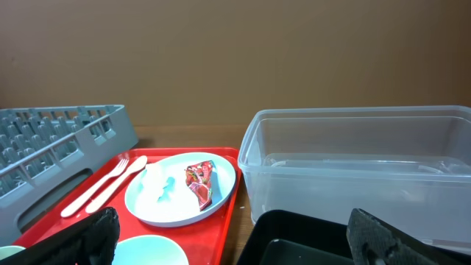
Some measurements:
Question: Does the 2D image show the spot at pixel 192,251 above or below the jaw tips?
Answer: Below

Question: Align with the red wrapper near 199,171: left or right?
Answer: left

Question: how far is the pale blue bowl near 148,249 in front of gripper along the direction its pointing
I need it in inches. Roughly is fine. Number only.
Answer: 5

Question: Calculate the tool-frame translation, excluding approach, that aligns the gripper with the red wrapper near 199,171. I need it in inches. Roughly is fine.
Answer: left 3 / down 7

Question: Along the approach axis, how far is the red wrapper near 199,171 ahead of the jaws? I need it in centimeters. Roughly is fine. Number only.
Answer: 30

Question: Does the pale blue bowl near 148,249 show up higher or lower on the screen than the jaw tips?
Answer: Lower

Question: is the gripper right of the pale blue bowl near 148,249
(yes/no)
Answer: Yes

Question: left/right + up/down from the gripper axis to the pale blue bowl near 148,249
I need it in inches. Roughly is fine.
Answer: left 4 / down 6

